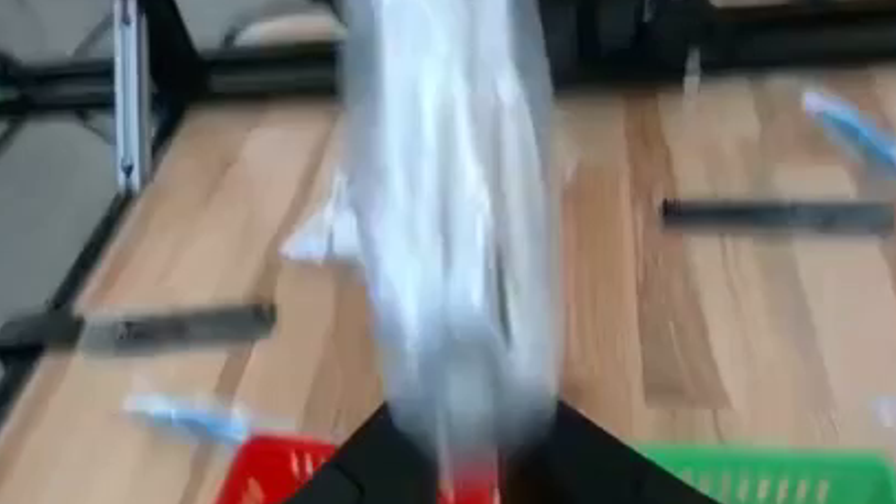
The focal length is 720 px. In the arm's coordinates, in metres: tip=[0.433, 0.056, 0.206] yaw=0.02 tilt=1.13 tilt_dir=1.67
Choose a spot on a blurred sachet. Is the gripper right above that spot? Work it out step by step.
Blurred sachet: at (445, 168)
Where the gripper would land: (469, 401)
Offset right in the picture ≈ 0.002 m
Offset up in the picture ≈ 0.007 m
Picture right, in the arm's axes = (cos(yaw), sin(yaw)) = (cos(0.02), sin(0.02)) = (1.000, 0.020)
Picture up, in the arm's axes = (-sin(yaw), cos(yaw)) = (-0.020, 1.000)
Move = offset right · picture right + offset up · picture up = 0.002 · (1.000, 0.020) + 0.007 · (-0.020, 1.000) = (0.002, 0.007) m
Target = tip + move = (0.433, 0.056) + (0.002, 0.007) = (0.435, 0.063) m
Distance to move = √(0.002² + 0.007²) = 0.007 m
Lined up (within 0.02 m)? 0.007 < 0.02, so yes
